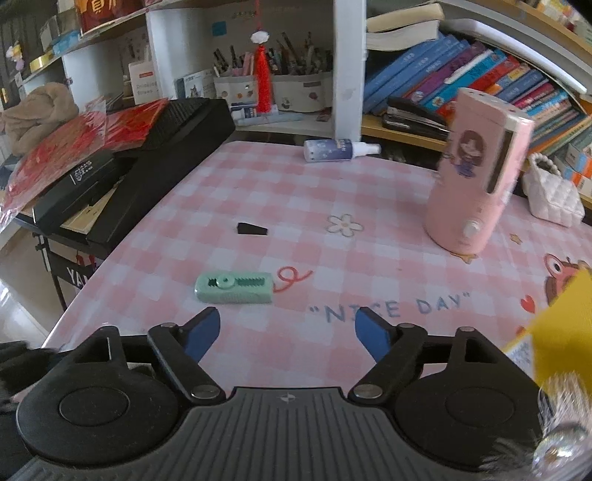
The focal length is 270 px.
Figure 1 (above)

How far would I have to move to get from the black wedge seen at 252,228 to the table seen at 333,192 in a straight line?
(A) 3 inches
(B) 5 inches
B
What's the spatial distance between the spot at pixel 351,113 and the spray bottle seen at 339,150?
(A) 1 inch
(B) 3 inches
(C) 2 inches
B
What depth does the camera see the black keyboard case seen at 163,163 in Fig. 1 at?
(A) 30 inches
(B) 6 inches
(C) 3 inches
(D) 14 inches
D
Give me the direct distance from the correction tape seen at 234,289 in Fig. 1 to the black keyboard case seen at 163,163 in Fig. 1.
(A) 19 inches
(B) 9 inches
B
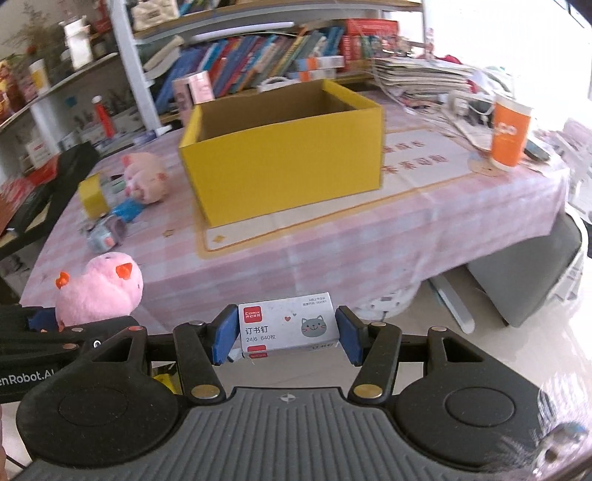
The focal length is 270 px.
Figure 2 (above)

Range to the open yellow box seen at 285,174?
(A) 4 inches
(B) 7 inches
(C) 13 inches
C
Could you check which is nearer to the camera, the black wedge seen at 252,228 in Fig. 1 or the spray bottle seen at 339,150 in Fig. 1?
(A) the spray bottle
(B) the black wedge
B
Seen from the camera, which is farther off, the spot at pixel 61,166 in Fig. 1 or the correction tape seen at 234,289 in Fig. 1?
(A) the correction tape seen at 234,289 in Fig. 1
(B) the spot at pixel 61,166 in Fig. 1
B
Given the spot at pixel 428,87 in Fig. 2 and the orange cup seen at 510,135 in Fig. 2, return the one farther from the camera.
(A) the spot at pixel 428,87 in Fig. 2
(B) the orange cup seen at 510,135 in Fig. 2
A
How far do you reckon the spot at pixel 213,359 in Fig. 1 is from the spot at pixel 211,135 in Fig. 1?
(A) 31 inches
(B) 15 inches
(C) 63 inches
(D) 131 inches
B
